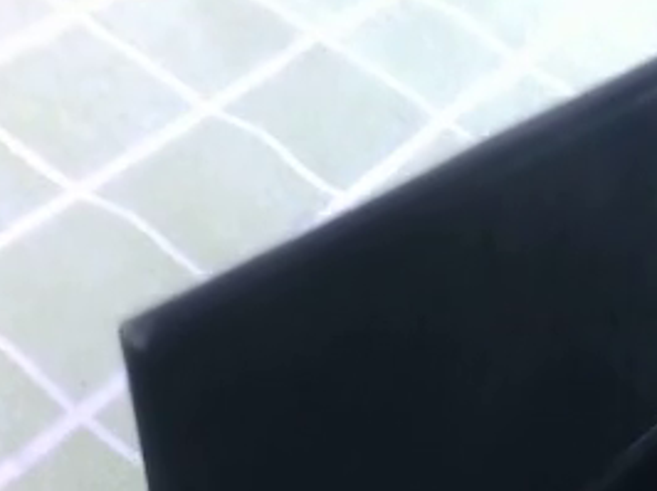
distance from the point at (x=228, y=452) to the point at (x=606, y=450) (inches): 4.0
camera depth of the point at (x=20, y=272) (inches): 11.7
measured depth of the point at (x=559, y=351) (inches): 9.3
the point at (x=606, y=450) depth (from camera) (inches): 10.3
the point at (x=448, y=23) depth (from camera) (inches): 17.1
